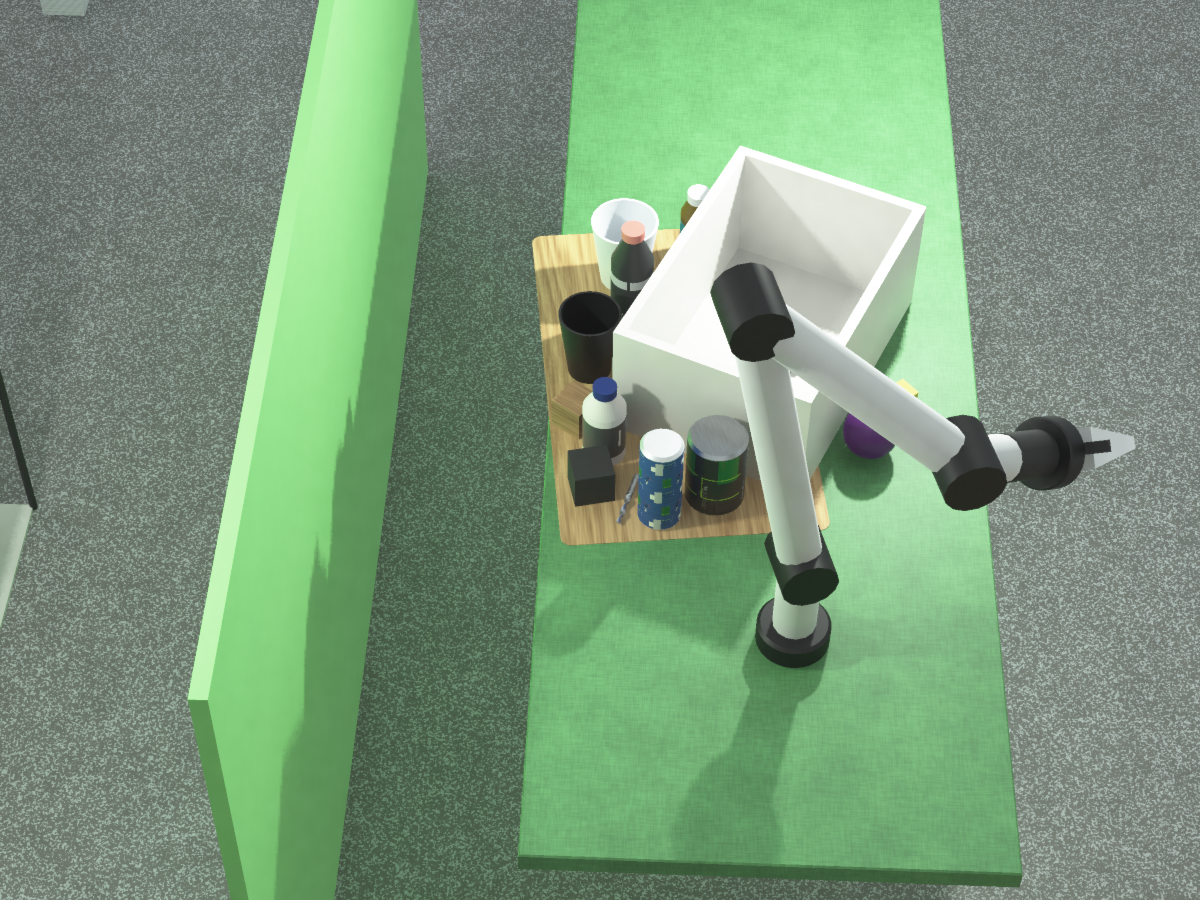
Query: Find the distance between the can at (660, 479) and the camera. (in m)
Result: 2.74m
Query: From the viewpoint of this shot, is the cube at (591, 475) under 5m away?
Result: yep
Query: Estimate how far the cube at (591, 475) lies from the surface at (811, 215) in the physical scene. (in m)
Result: 0.50m
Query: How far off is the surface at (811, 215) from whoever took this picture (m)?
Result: 3.04m
